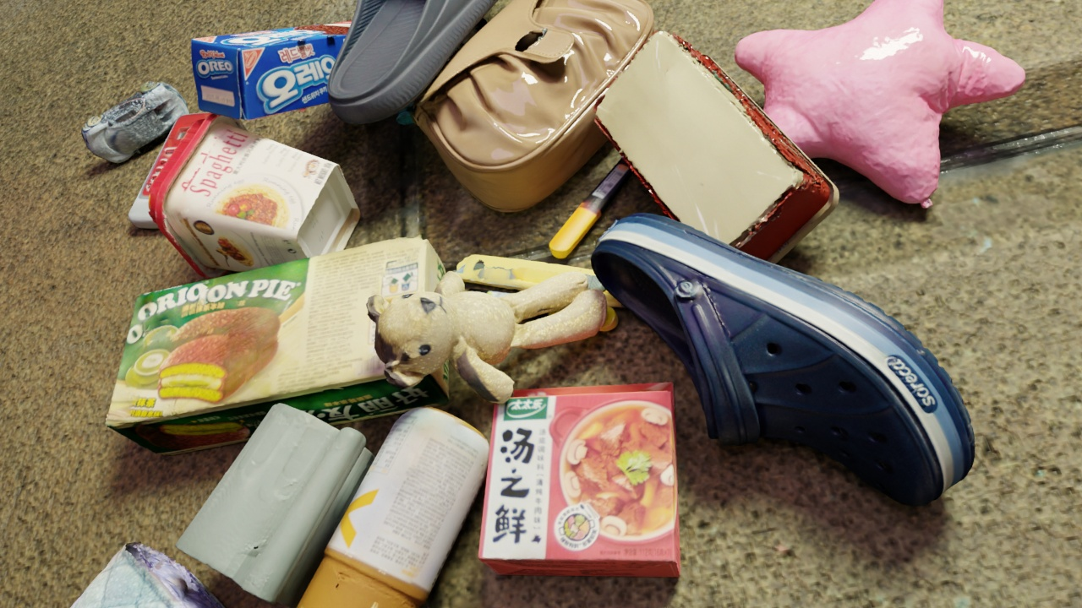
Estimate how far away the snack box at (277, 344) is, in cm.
57.1
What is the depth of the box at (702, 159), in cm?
53.3
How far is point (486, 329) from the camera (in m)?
0.467
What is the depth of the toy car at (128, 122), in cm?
77.6
